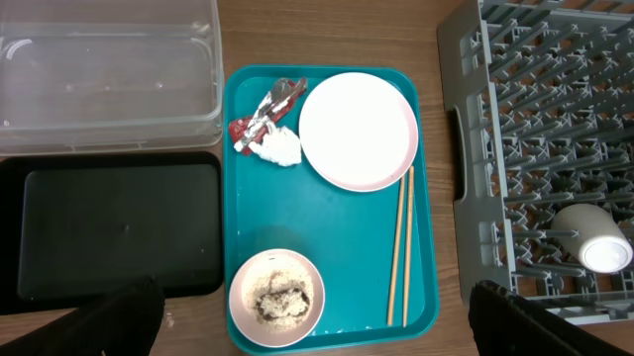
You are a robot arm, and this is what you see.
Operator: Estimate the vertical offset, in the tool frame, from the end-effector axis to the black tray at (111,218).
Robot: The TCP, moving up or down in the gripper's frame to center on the black tray at (111,218), needs to go 16.5 cm down.
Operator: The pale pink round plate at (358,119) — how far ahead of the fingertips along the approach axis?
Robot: Around 42.4 cm to go.
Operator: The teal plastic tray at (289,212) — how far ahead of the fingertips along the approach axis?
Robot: Around 33.1 cm to go.
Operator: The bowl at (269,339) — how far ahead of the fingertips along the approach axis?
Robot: Around 20.3 cm to go.
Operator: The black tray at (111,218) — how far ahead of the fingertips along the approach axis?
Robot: Around 29.2 cm to go.
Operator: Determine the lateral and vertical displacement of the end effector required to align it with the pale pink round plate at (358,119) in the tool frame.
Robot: It's 6.2 cm to the right and 6.6 cm down in the gripper's frame.
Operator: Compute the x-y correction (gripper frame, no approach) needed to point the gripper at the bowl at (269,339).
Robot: The in-plane displacement from the gripper axis to the bowl at (269,339) amounts to 6.0 cm to the left and 28.8 cm down.
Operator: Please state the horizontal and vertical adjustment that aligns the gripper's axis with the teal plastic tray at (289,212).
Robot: The in-plane displacement from the gripper axis to the teal plastic tray at (289,212) amounts to 4.1 cm to the left and 17.8 cm down.
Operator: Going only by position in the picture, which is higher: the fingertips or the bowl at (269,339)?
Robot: The fingertips are higher in the picture.
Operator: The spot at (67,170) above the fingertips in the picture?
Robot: Yes.
